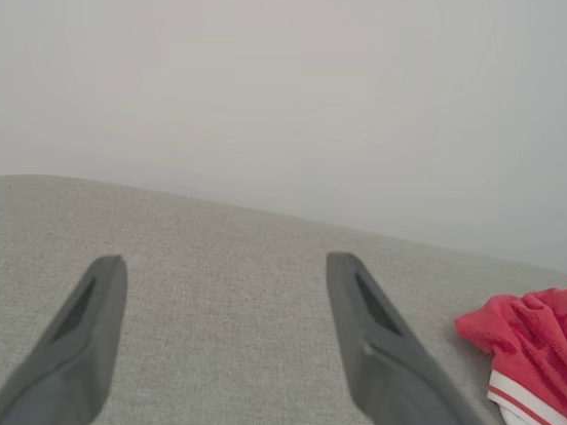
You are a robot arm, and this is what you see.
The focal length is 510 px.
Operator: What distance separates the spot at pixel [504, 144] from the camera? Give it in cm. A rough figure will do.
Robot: 71
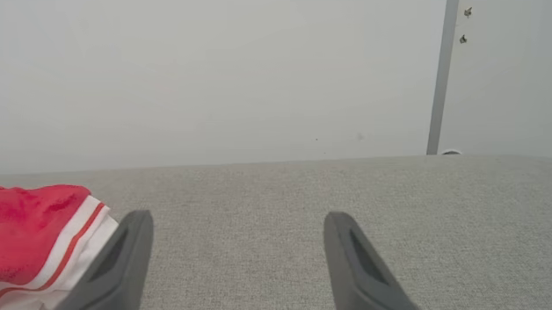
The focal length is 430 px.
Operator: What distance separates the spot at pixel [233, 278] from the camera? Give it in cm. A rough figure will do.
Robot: 30
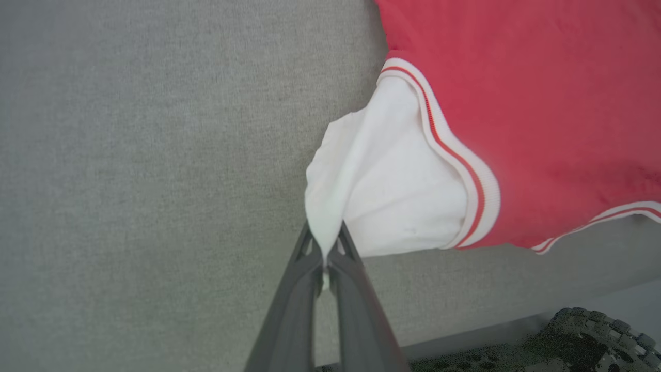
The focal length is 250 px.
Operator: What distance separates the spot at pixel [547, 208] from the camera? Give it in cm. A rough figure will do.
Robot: 17
